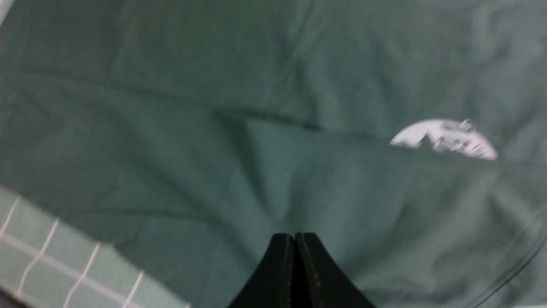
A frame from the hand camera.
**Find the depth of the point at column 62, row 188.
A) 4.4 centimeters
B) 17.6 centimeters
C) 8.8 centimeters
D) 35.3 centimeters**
D) 35.3 centimeters

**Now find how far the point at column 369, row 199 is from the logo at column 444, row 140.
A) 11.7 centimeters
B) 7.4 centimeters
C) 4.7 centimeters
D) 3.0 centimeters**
B) 7.4 centimeters

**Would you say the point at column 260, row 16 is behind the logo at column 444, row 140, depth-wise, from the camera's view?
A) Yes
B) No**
A) Yes

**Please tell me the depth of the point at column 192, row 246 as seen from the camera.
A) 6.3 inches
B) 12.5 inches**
B) 12.5 inches

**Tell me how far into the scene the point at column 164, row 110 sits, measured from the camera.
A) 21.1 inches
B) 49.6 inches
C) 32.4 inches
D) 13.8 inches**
D) 13.8 inches

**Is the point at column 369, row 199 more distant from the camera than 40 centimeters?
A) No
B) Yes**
A) No

